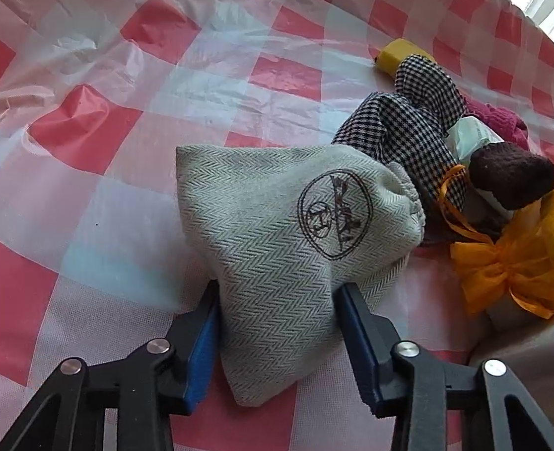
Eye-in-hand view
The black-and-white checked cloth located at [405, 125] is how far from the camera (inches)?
I'd say 6.3in.
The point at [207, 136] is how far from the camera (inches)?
I'd say 6.7in.
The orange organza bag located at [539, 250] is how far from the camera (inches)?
I'd say 4.4in.
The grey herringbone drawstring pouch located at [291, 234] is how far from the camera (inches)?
I'd say 4.0in.
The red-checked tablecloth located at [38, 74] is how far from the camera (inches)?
I'd say 5.0in.
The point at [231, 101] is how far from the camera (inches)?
I'd say 7.4in.
